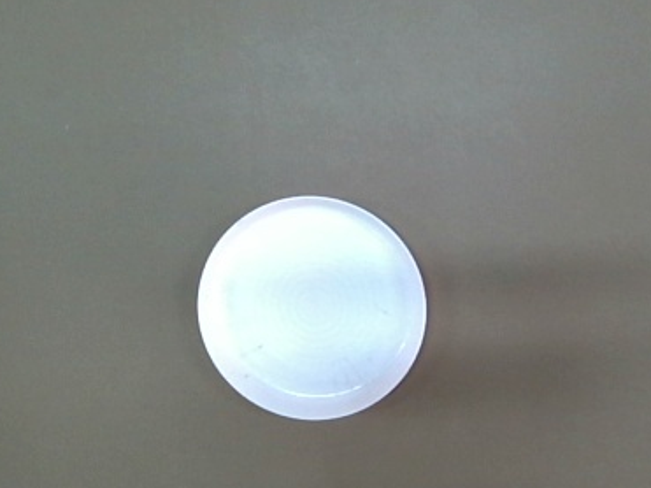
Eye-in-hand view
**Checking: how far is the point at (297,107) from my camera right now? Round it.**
approximately 55cm

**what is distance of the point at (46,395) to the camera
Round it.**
approximately 61cm

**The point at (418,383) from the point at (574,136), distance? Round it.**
approximately 24cm

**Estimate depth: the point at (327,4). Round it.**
approximately 54cm

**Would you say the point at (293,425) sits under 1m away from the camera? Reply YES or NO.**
YES

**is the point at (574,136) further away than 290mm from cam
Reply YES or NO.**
YES

